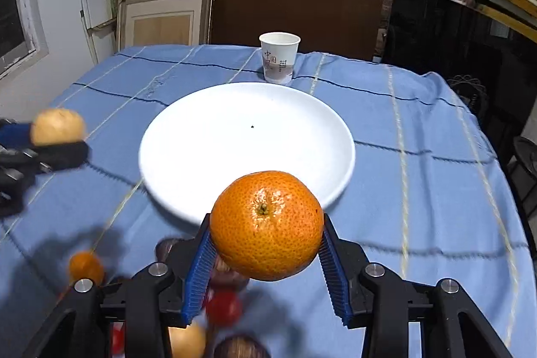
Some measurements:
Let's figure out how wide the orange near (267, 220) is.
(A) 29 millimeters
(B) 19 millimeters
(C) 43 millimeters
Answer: C
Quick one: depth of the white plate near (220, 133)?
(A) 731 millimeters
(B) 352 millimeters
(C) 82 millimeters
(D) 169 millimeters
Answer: B
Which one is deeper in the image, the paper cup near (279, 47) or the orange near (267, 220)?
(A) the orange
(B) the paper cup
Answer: B
